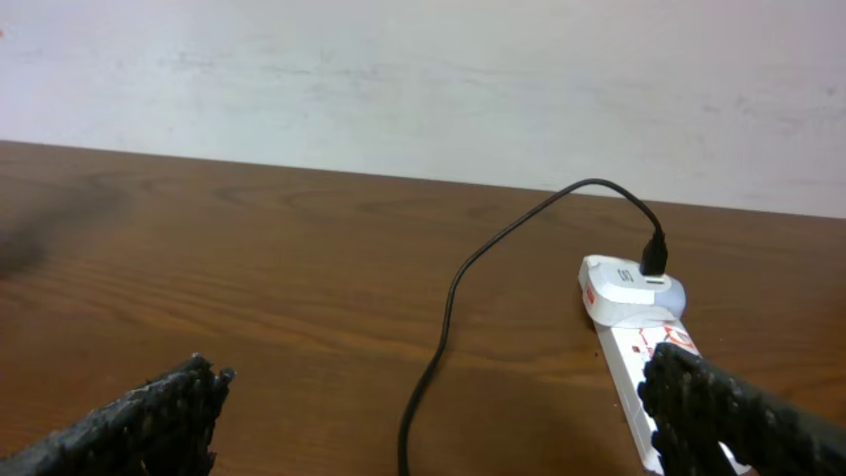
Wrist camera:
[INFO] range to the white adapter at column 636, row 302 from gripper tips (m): 0.272
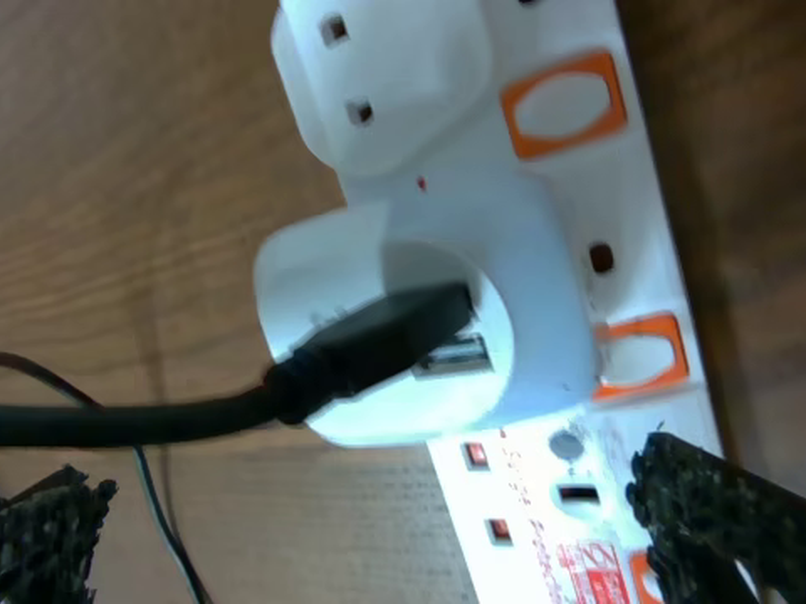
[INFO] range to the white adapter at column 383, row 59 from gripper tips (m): 0.088
